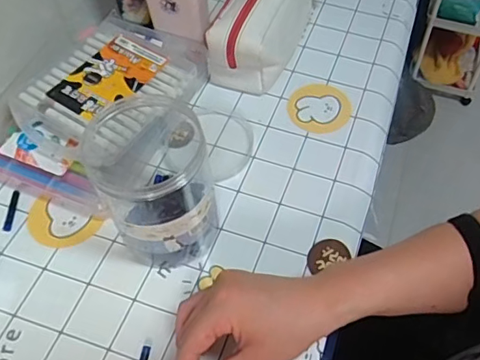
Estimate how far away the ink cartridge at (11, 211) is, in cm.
52.4
